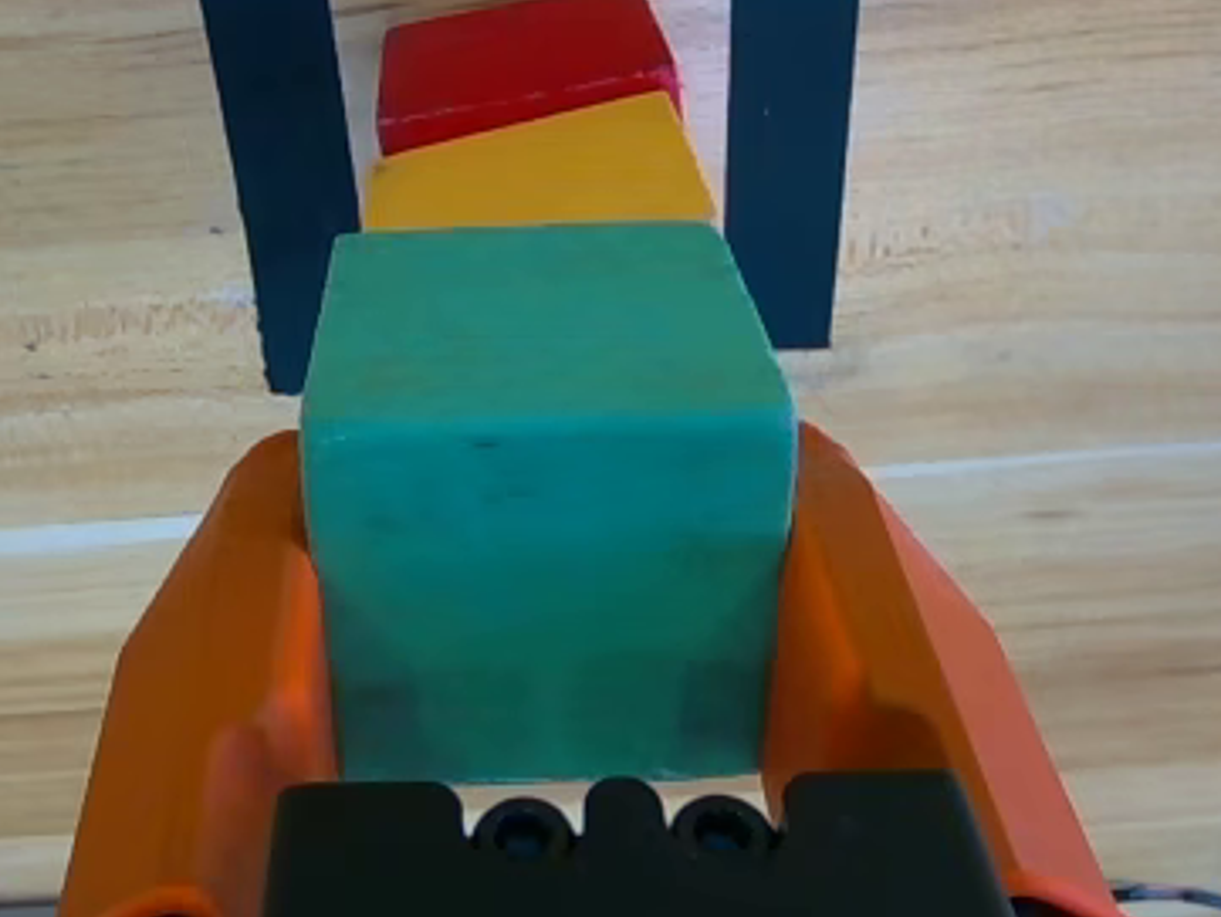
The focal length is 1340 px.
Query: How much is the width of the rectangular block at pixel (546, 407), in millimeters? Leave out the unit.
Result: 39
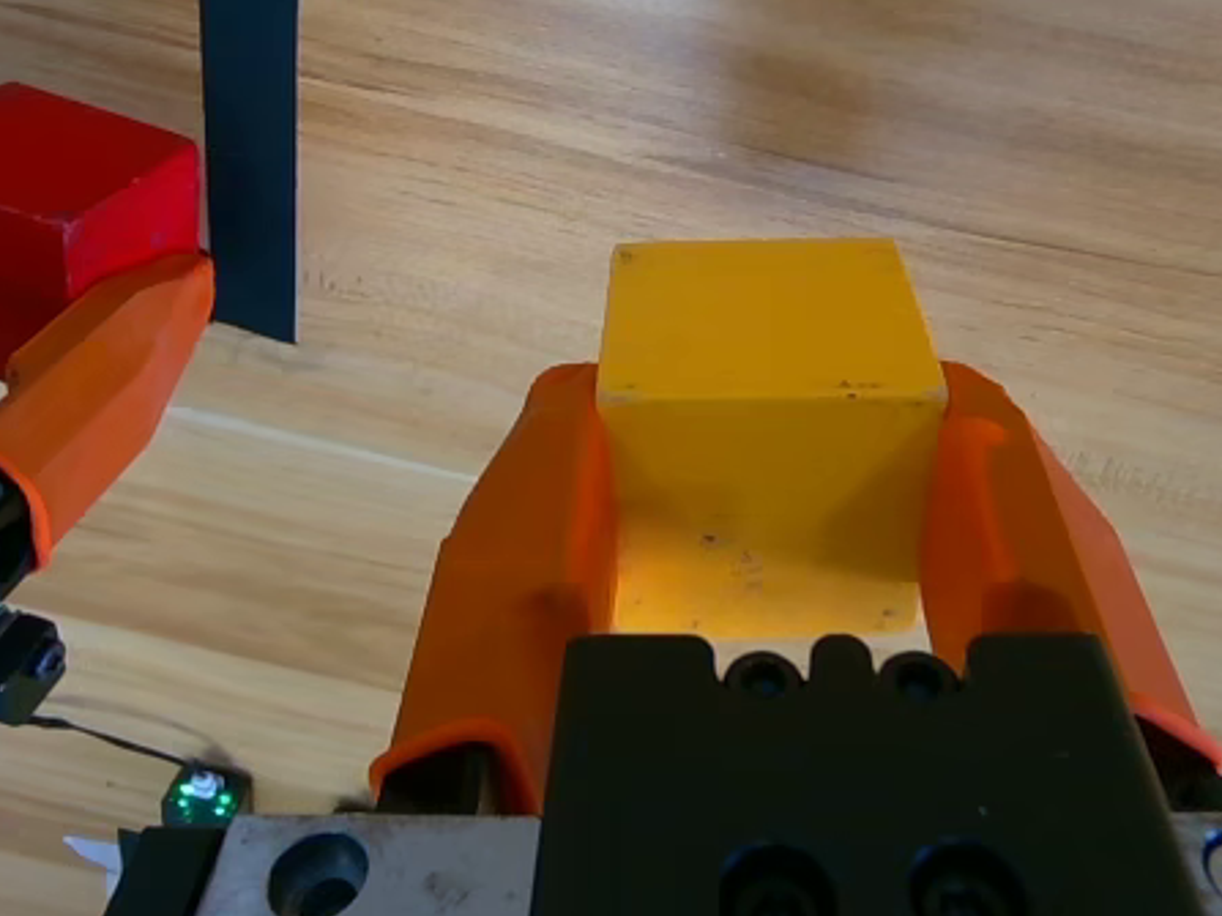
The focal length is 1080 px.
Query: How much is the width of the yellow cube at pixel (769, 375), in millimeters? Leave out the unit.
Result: 39
